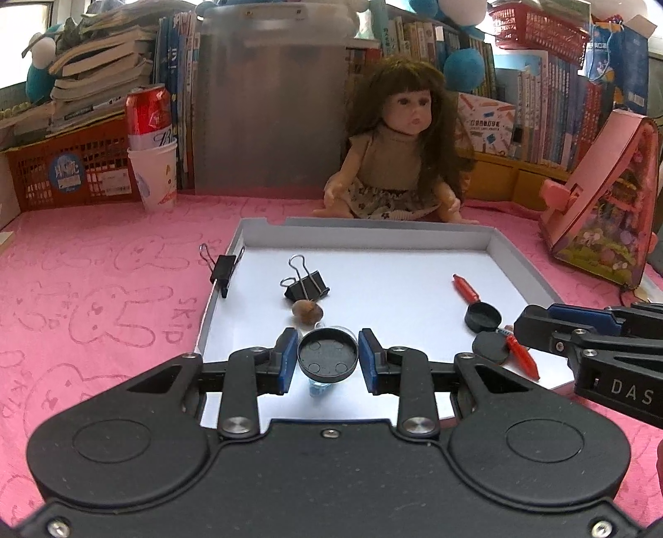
Not the pixel distance, the real one: how far is the red pen @ (x=465, y=289) from the doll @ (x=399, y=166) in cm?
About 19.2 cm, straight-line.
Guess how far the doll @ (x=399, y=166) is from the lens. Answer in cm.
About 38.7 cm from the camera.
What's the camera depth reading for the black round cap @ (x=327, y=357) in cm?
Around 15.2 cm.
Please report the distance between the lens and the pink cloth @ (x=103, y=290). Answer in cm.
That's 24.6 cm.
For the white tray @ (x=373, y=225) and the brown nut @ (x=305, y=311), which is farther from the camera?
The white tray is further away.
I wonder if the red pen @ (x=465, y=289) is further away from the camera than the paper cup @ (x=153, y=166). Answer yes or no.
no
Work out how far the brown nut @ (x=305, y=311) is from the black round cap @ (x=327, y=357). Answer in cm.
The distance is about 8.1 cm.
What's the distance from my viewpoint to the spot at pixel (x=152, y=467) in cm?
That's 4.1 cm.
